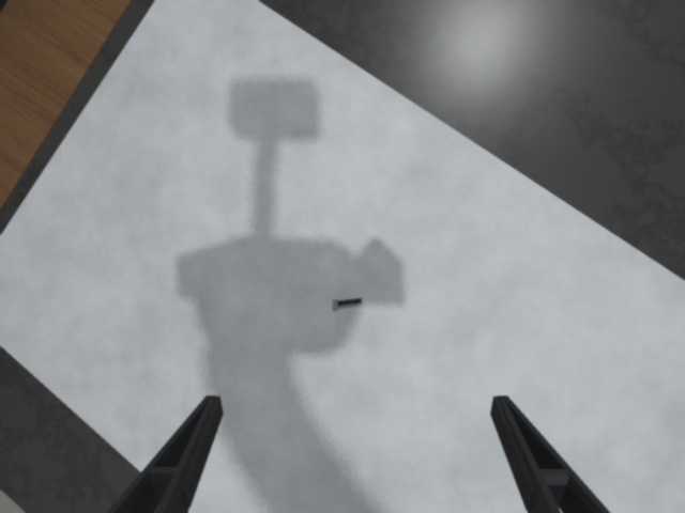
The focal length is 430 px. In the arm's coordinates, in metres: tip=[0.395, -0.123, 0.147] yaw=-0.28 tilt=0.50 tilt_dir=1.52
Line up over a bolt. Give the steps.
Bolt: at (347, 301)
Going straight down, the gripper lands at: (389, 318)
Error right in the picture ~ -0.036 m
Error up in the picture ~ 0.014 m
Picture right, in the arm's axes = (cos(yaw), sin(yaw)) = (cos(-0.28), sin(-0.28)) = (0.961, -0.276)
Picture up, in the arm's axes = (-sin(yaw), cos(yaw)) = (0.276, 0.961)
Move = error right * picture right + error up * picture up = -0.036 * (0.961, -0.276) + 0.014 * (0.276, 0.961) = (-0.031, 0.023) m
Target = tip + move = (0.395, -0.123) + (-0.031, 0.023) = (0.364, -0.100) m
Length of the move = sqrt((-0.031)**2 + 0.023**2) = 0.039 m
Already lined up (within 0.02 m)? 0.039 >= 0.02, so no
